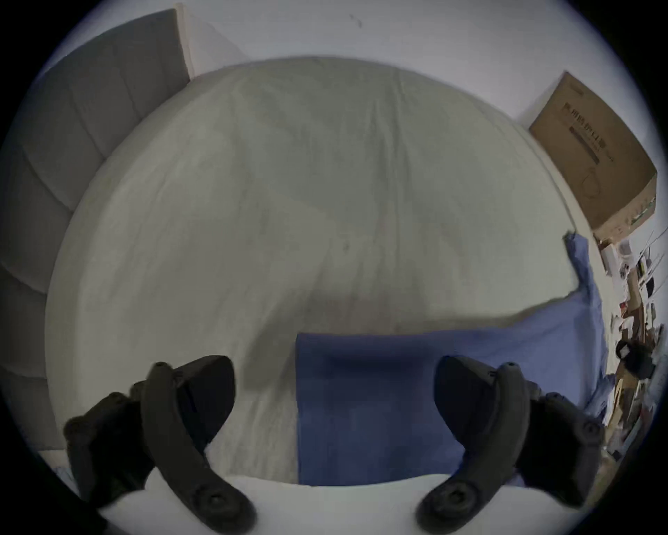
> Give the depth of pixel 436,227 relative to the camera. No need to be exact. Spell it out.
fifteen centimetres
> how far away is pixel 418,172 from the camera in this shot
No need to be exact. Spell it out.
seventeen centimetres
> What is the depth value of pixel 269,405? No need to be exact. Spell it out.
nine centimetres
> Would you say pixel 466,272 or pixel 238,375 is farther from the camera?
pixel 466,272
